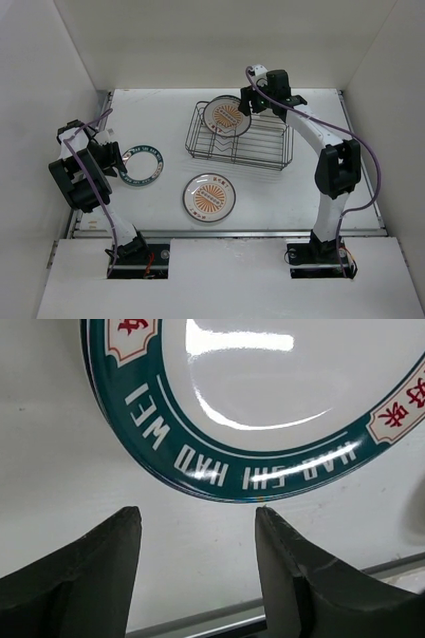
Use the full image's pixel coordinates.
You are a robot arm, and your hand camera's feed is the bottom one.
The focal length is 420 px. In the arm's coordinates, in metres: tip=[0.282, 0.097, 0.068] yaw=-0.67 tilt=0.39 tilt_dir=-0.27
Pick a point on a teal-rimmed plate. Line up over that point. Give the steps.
Teal-rimmed plate: pixel (294, 338)
Where the gripper would land: (171, 464)
Error right in the picture ≈ 0.060 m
Error up in the picture ≈ 0.036 m
Picture right, in the arm's axes = (cos(yaw), sin(yaw)) = (cos(-0.67), sin(-0.67)) = (0.784, -0.621)
Picture up, in the arm's axes = (-sin(yaw), cos(yaw)) = (0.621, 0.784)
Move = error right * picture right + error up * picture up = 0.060 * (0.784, -0.621) + 0.036 * (0.621, 0.784) = (0.069, -0.009) m
Target = tip + move = (0.282, 0.097) + (0.069, -0.009) = (0.351, 0.088) m
Length of the move = sqrt(0.069^2 + (-0.009)^2) = 0.070 m
Already lined up (within 0.02 m)? 0.070 >= 0.02, so no
